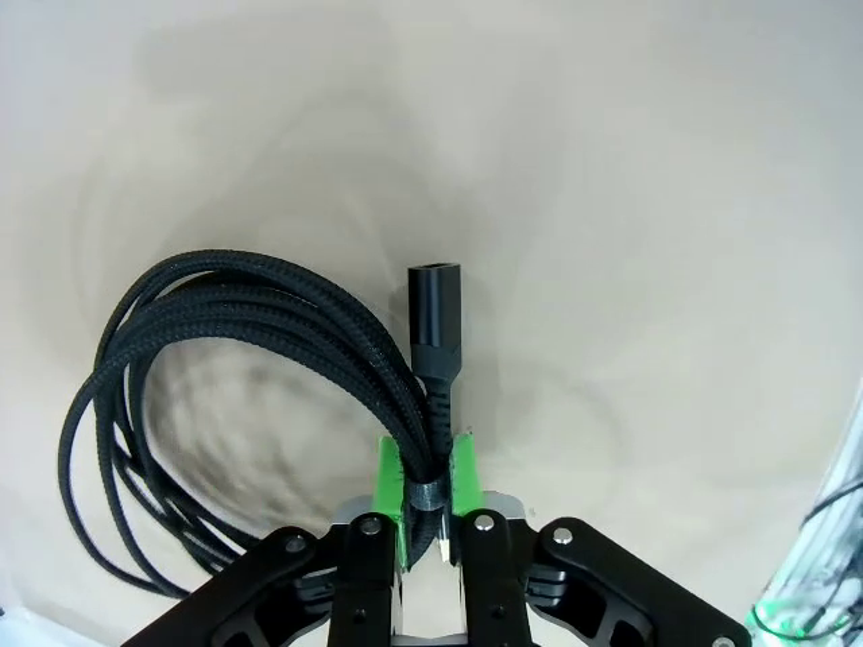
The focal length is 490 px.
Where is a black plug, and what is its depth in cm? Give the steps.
Position in the image: (433, 283)
Edge pixels: (434, 264), (437, 459)
Apparent size = √((437 − 434)² + (459 − 264)²) = 195 px
Real size ≈ 5.6 cm
Distance from the camera = focal length × real size ÷ apparent size = 490 × 5.6 ÷ 195 = 14.1 cm
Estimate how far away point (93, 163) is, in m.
0.139
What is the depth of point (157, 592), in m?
0.215
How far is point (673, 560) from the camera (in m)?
0.185
